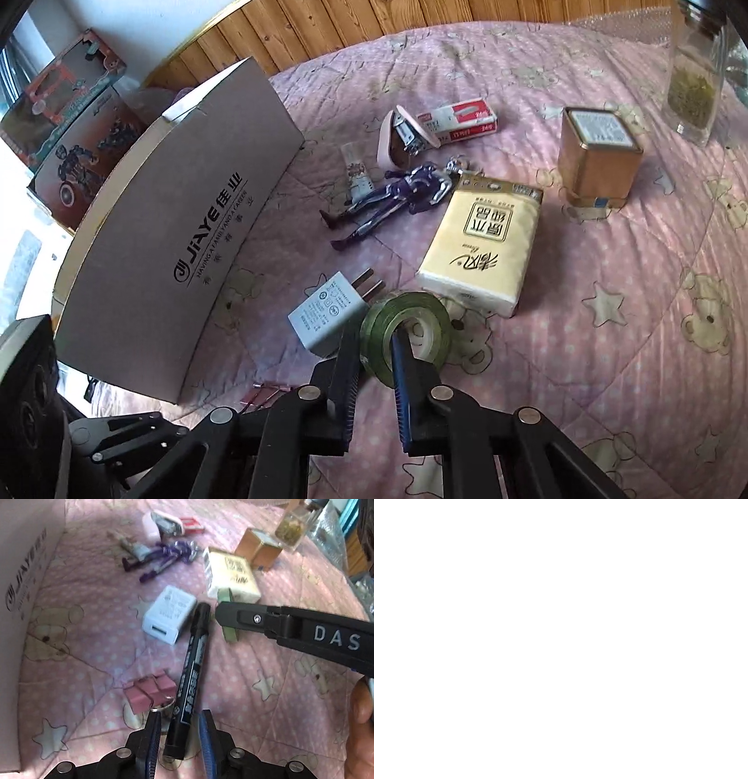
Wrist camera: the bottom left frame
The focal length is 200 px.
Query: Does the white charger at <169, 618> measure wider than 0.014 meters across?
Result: Yes
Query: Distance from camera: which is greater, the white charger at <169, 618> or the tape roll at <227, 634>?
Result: The tape roll
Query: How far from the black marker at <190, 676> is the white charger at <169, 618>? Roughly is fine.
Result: 0.05 meters
